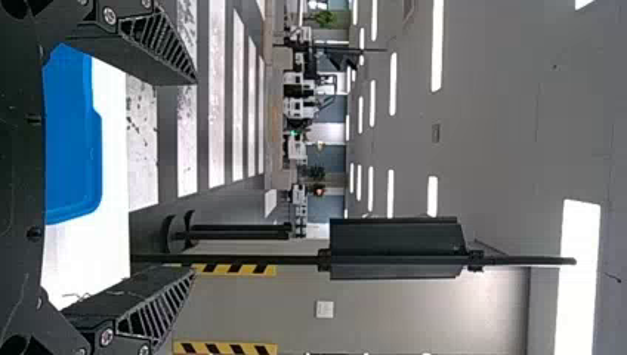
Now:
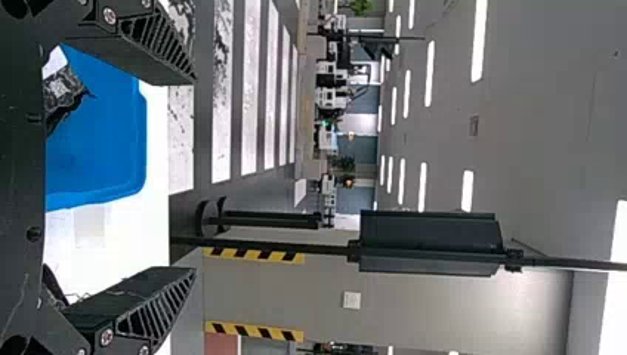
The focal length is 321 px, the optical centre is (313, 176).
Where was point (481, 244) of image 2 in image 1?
[445, 247]
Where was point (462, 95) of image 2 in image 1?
[423, 104]
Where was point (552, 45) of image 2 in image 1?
[501, 57]
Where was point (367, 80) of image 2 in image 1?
[334, 90]
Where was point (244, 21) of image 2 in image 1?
[209, 32]
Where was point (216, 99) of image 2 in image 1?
[181, 111]
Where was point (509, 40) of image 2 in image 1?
[464, 53]
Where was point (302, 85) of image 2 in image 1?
[269, 96]
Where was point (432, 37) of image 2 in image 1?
[394, 49]
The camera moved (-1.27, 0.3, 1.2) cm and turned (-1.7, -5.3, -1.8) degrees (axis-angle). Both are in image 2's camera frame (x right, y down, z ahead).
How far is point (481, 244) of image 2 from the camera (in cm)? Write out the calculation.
In image 1: (445, 247)
Lens distortion: small
Corrected for the turn = (445, 247) rotated by (1.7, 5.3, 1.8) degrees = (478, 245)
Shift in x = 478 − 481 = -3 px, too small to triangulate
Depth ≈ 161.1 cm
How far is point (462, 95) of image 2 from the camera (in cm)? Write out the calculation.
In image 1: (423, 104)
Lens distortion: small
Corrected for the turn = (423, 104) rotated by (1.7, 5.3, 1.8) degrees = (461, 95)
Shift in x = 461 − 462 = -1 px, too small to triangulate
Depth ≈ 465.6 cm
